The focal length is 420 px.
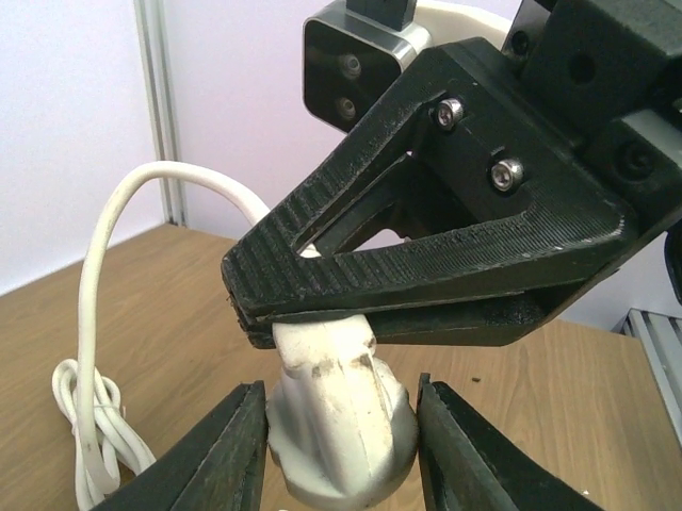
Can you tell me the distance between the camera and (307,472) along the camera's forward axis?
8.4 cm

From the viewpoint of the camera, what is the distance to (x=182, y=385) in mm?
377

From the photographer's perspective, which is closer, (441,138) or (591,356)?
(441,138)

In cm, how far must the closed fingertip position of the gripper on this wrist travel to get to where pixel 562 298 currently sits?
6.3

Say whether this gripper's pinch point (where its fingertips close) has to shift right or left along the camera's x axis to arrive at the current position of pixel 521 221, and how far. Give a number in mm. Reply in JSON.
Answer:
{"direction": "right", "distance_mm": 35}

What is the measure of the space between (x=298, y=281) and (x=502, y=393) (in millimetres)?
366

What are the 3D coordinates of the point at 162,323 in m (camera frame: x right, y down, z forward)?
(-0.195, 0.069, 0.458)

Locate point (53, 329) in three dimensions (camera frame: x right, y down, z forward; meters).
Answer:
(-0.303, 0.074, 0.439)

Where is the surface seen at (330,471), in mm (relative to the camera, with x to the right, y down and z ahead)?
(-2, 41, 81)

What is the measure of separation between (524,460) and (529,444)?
0.33m

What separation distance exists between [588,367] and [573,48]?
42.9 cm

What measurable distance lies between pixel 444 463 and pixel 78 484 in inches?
11.49

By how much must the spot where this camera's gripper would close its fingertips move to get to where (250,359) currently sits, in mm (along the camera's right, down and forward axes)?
(-88, 64, 319)

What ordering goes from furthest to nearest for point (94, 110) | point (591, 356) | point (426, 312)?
point (94, 110), point (591, 356), point (426, 312)

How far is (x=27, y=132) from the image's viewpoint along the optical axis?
0.50m

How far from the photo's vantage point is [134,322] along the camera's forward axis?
0.46 meters

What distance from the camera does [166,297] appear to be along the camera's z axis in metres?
0.50

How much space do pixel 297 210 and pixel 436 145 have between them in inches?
1.58

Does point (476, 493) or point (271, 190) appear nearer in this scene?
point (476, 493)

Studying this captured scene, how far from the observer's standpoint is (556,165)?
0.09m

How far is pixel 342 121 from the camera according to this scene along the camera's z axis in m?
0.17

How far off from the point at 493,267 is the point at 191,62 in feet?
2.19

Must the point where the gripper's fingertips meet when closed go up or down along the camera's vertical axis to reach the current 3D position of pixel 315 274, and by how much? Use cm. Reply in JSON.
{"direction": "up", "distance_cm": 3.1}

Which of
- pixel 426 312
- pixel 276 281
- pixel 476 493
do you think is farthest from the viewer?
pixel 426 312

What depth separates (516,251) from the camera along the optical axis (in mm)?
80

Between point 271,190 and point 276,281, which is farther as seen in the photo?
point 271,190

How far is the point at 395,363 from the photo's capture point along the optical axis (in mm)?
421
